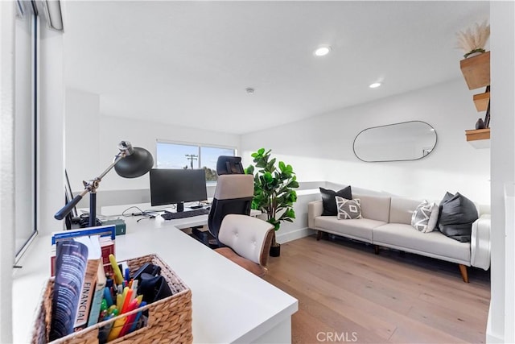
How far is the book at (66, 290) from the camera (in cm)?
38.0
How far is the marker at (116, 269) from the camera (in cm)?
51.5
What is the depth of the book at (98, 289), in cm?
36.7
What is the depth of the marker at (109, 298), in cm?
42.1
